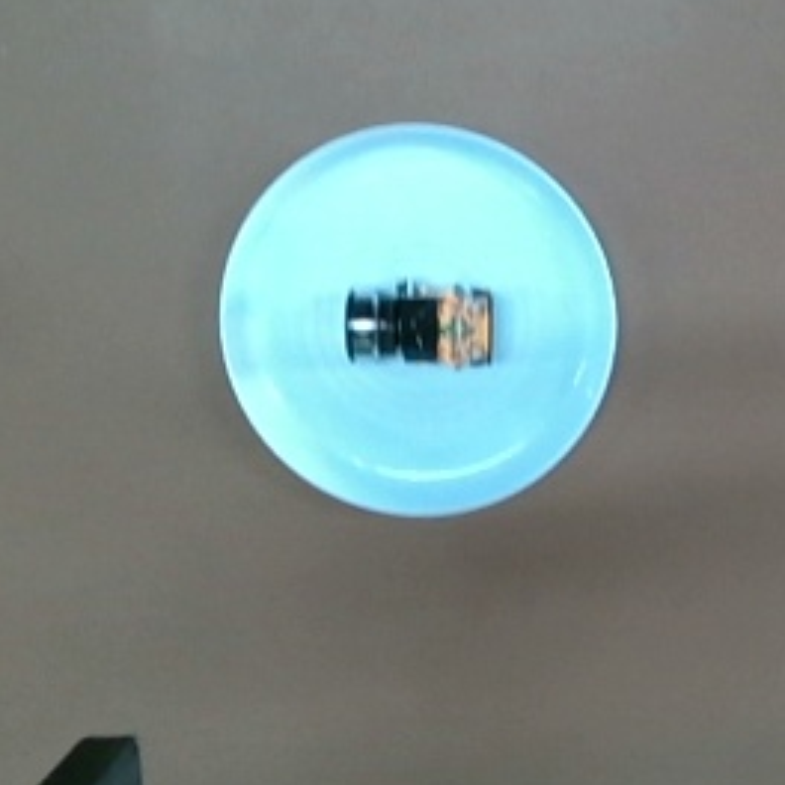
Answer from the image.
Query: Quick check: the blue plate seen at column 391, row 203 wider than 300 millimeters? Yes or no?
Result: no
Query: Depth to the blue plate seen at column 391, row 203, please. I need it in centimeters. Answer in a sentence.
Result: Relative to the camera, the blue plate seen at column 391, row 203 sits at a depth of 54.2 centimeters.
